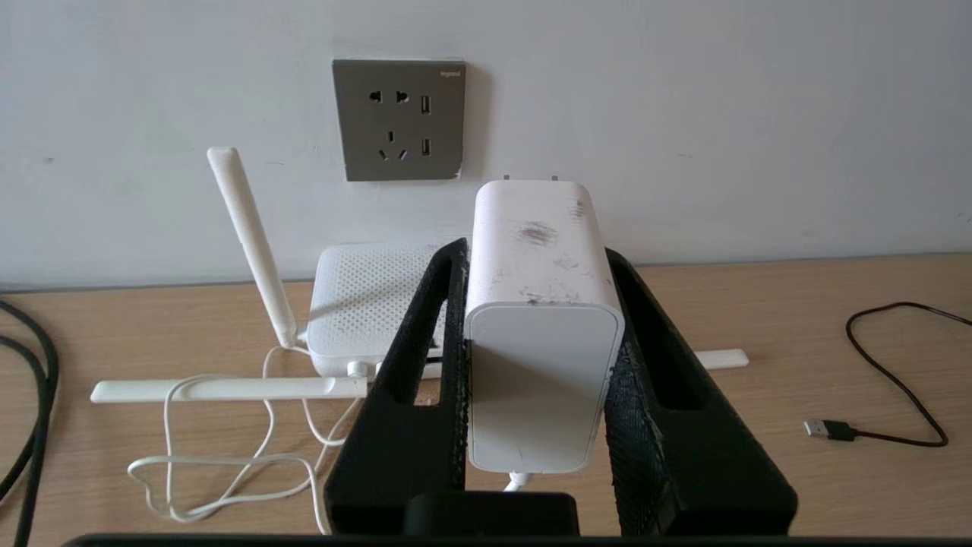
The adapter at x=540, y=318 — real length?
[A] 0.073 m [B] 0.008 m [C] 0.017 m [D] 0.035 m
A
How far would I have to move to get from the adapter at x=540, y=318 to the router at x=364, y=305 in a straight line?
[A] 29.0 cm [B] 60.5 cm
A
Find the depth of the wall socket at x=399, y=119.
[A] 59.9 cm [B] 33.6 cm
B
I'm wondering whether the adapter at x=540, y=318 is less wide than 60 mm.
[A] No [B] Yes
B
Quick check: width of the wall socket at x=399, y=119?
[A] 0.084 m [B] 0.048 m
A
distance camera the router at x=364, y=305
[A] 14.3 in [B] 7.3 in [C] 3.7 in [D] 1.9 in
A
